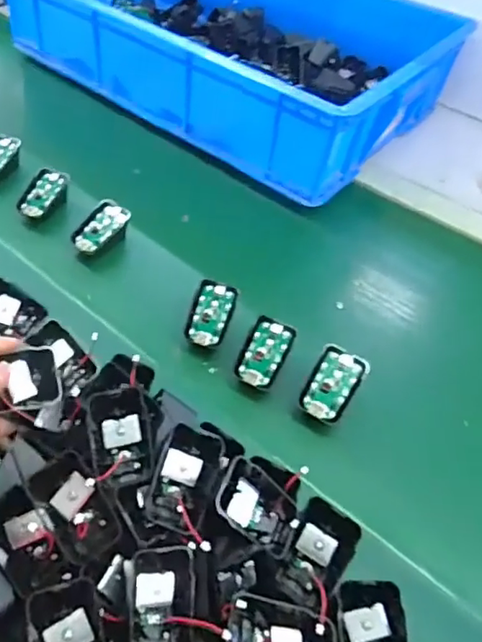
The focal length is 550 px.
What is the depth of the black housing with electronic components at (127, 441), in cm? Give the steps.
Edges: (122, 387), (122, 484)
Real size ~ 7.3 cm
Size in the image = 484 - 387 = 97 px
Distance = focal length * real size / size in the image = 550 * 7.3 / 97 = 41.4 cm
